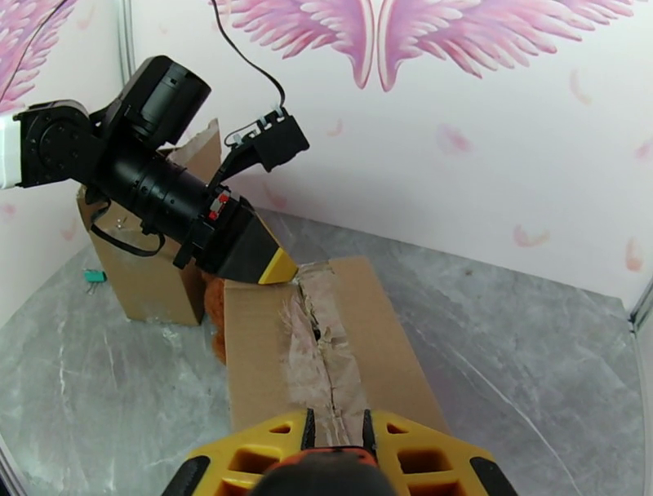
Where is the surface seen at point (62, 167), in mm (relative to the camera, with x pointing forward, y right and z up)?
(180, -200, 60)

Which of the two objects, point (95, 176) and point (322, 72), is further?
point (322, 72)

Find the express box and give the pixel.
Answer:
(384, 343)

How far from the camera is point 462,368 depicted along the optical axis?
0.399 m

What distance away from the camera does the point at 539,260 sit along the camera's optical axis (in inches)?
20.62

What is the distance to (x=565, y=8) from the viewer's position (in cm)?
29.2

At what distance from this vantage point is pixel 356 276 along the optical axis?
30.2cm

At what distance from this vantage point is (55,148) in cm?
16.6

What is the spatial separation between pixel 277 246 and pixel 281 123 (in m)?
0.100

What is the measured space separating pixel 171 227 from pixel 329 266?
0.143 meters

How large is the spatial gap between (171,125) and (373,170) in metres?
0.385

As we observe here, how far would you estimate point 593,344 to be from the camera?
404mm

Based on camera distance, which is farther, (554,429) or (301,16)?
(301,16)

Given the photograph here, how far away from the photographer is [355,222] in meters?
0.635

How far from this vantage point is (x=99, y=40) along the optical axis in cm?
51.0

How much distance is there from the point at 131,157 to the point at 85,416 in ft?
1.128

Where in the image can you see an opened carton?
(151, 277)

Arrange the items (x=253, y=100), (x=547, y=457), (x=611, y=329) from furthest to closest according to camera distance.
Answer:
1. (x=253, y=100)
2. (x=611, y=329)
3. (x=547, y=457)

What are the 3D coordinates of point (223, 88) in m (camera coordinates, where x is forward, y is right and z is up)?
(0.584, -0.220, 0.313)
